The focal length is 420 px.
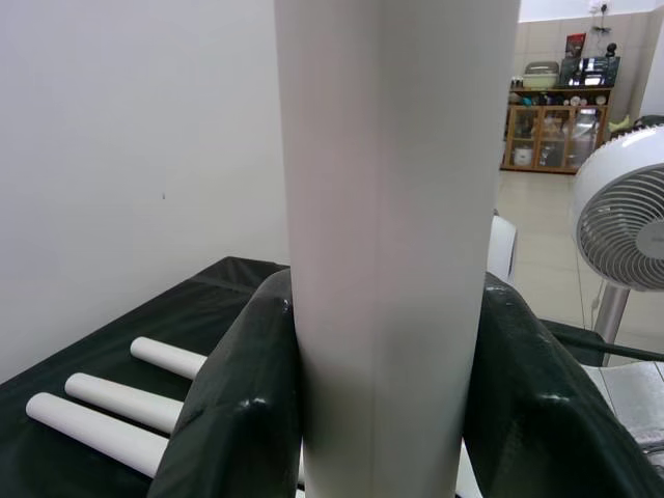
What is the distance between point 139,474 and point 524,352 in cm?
41.3

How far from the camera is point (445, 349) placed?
63mm

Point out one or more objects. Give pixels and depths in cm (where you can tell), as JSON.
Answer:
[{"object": "fan", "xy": [623, 218]}, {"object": "leg", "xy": [394, 260], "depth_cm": 5.7}]

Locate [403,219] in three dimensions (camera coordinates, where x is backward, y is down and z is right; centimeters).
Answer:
(-5.5, -0.4, 0.9)

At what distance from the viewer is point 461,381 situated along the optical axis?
0.221 ft

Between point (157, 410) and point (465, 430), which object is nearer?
point (465, 430)

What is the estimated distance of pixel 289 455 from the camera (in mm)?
63

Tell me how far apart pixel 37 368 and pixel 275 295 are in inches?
22.95

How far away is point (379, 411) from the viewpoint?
0.064 metres

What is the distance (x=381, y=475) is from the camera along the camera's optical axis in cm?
6.9

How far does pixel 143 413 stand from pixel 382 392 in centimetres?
41.6

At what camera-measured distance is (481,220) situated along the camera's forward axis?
0.059 metres

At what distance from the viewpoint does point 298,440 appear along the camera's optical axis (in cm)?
6.8

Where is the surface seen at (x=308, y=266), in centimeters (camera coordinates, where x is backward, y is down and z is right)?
(-6.2, 0.3, -0.4)

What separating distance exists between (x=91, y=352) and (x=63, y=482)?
19.8cm

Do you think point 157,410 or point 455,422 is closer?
point 455,422

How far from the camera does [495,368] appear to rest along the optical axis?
0.064m
